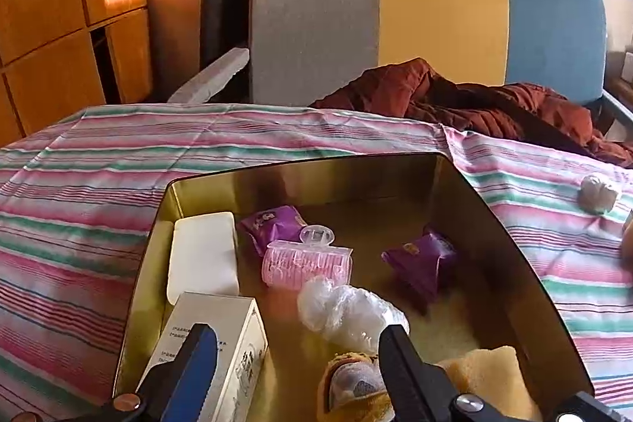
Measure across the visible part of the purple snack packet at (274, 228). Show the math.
Actual size ~ 4.7 cm
Endpoints: (251, 238), (301, 217)
Size in the image = sqrt((301 - 251)**2 + (238 - 217)**2) = 54 px
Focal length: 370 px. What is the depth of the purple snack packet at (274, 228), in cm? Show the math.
Distance from the camera = focal length * actual size / size in the image = 370 * 4.7 / 54 = 32.2 cm
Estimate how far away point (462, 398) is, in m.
0.075
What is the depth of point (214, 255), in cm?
30.2
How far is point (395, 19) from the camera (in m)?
0.860
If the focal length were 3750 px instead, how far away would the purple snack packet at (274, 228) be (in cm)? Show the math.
Distance from the camera = focal length * actual size / size in the image = 3750 * 4.7 / 54 = 326.4 cm
